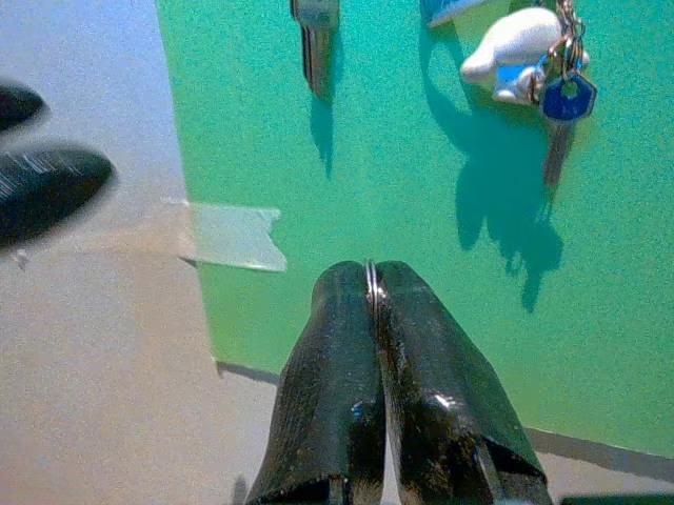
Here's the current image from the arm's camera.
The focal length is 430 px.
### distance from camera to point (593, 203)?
approximately 22.5 centimeters

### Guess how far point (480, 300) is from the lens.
approximately 26.4 centimeters

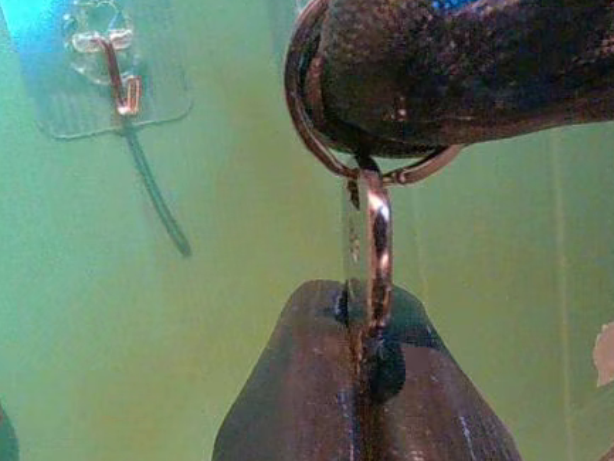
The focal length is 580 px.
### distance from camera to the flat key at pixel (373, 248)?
approximately 7.1 centimeters

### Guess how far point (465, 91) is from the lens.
approximately 5.9 centimeters

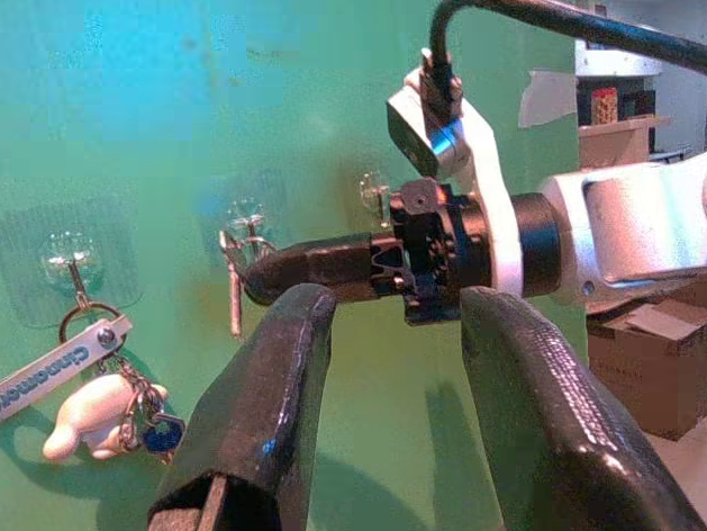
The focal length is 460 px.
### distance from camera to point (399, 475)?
approximately 34.1 centimeters

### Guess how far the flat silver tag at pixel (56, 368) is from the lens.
approximately 20.6 centimeters

